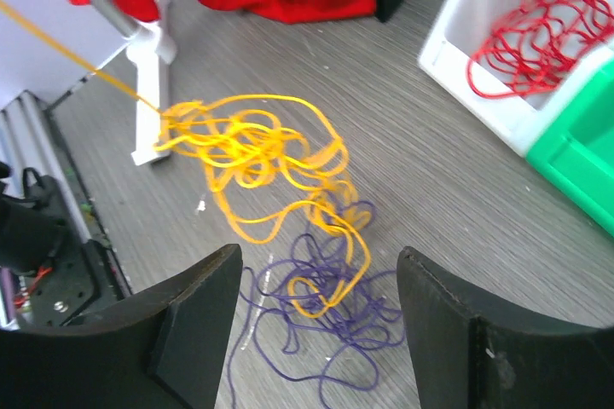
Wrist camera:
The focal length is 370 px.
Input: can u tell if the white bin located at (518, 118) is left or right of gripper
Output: right
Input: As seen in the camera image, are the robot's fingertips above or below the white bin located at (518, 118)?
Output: below
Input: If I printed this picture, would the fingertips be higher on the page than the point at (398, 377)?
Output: yes
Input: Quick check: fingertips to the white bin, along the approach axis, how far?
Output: about 12.4 centimetres
